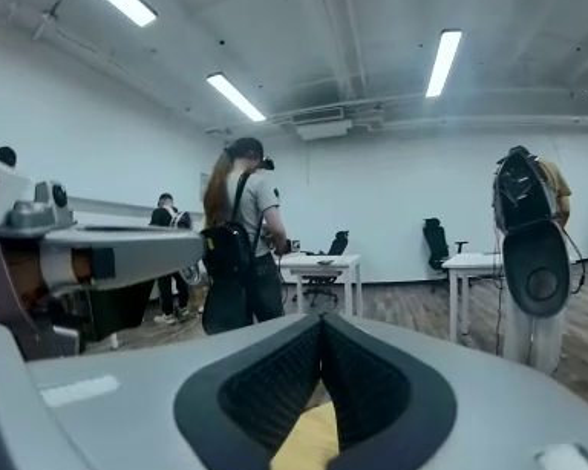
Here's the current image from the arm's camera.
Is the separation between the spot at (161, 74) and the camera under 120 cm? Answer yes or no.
No
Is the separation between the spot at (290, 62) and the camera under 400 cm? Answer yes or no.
Yes
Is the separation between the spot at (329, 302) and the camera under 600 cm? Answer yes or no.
Yes
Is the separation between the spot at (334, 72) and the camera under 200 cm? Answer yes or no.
No
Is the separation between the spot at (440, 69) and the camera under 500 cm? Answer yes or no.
Yes
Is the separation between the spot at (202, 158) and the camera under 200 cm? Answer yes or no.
No
